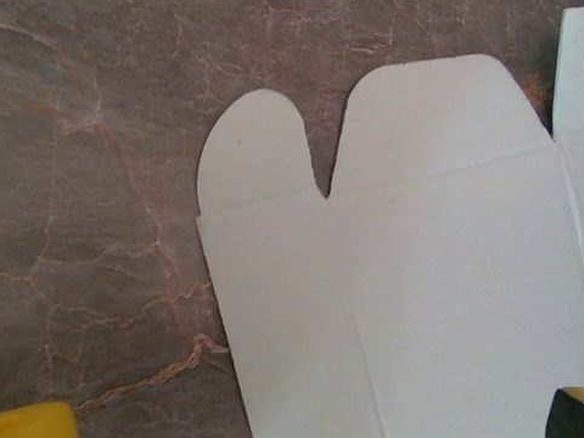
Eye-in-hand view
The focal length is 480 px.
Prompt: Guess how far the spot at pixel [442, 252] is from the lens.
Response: 164 mm

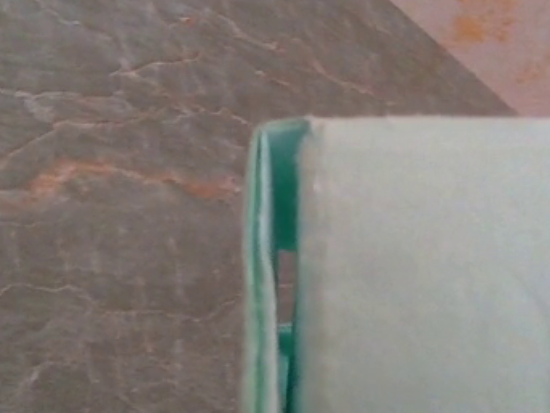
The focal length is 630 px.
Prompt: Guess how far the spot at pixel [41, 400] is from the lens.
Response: 169 mm

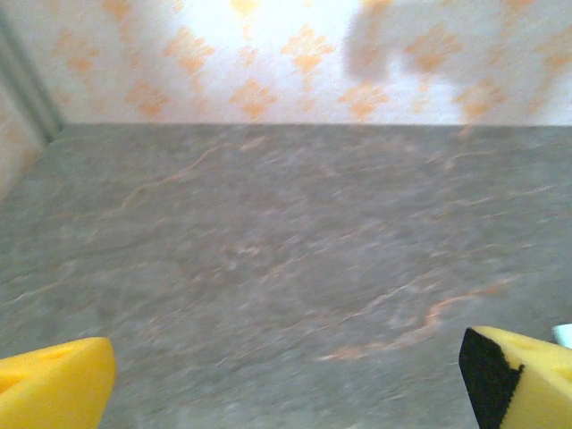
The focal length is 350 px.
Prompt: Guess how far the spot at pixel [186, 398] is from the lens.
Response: 248 mm

